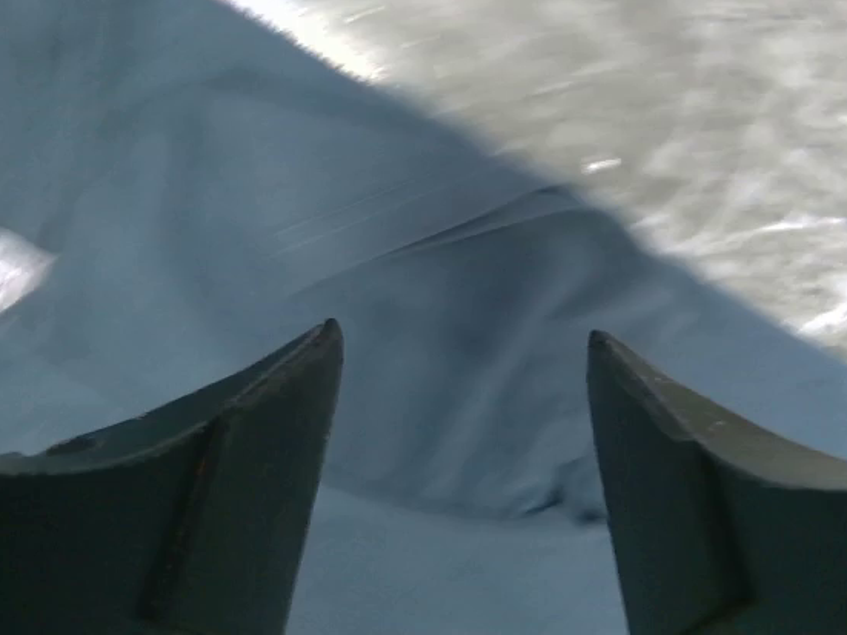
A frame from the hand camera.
If a crop mistakenly cut the part of the cloth seen at column 223, row 196 out of the photo, which half was kept, left or right?

right

Should a person facing the camera turn right to look at the small white printed care label seen at column 22, row 262?

yes

